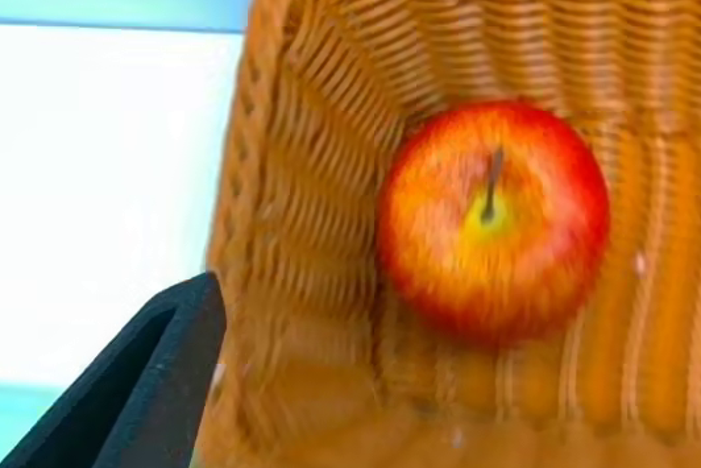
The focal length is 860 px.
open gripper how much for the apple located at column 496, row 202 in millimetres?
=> I'd put it at 72 millimeters.
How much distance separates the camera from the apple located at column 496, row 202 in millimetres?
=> Somewhere near 263 millimeters.
